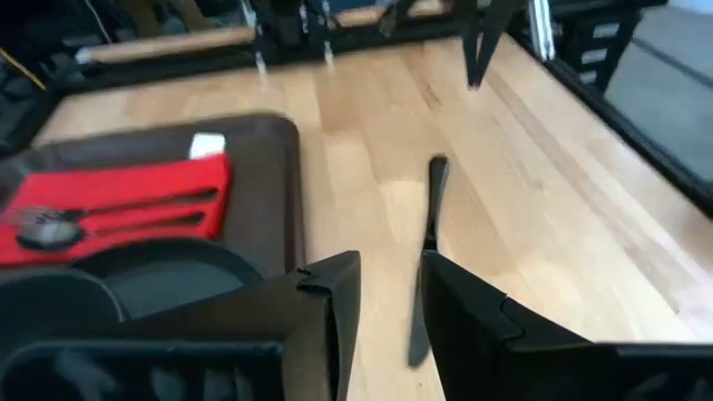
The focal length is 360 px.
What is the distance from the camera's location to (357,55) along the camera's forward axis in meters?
0.582

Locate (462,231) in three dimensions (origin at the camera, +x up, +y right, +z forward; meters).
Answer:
(-0.024, 0.094, 0.331)

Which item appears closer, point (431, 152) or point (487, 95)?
point (431, 152)

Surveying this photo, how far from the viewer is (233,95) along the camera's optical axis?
526mm

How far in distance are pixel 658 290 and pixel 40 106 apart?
76.3 centimetres

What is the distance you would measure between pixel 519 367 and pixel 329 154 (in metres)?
0.381

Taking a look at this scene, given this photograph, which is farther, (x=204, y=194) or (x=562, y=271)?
(x=204, y=194)

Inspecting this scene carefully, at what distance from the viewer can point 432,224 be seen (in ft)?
1.100

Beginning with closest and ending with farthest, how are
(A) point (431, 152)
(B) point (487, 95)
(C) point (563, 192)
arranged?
(C) point (563, 192), (A) point (431, 152), (B) point (487, 95)

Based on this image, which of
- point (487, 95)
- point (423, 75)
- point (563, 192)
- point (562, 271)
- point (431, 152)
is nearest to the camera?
point (562, 271)

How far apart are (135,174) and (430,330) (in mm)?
418

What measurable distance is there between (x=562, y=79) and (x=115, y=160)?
586 millimetres

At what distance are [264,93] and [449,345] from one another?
51.2 cm

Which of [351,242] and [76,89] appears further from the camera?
[76,89]

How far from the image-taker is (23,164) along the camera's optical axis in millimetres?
421

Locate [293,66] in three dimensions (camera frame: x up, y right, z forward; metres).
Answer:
(0.220, -0.106, 0.574)

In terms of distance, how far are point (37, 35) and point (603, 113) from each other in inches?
97.10

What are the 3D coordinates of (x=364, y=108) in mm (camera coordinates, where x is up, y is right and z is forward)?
(126, 6, 476)

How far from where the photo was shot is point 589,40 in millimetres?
623

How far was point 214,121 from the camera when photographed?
449 mm

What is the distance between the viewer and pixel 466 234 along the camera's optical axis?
1.073 feet

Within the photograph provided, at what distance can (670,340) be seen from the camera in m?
0.251

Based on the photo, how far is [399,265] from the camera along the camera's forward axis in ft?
1.017
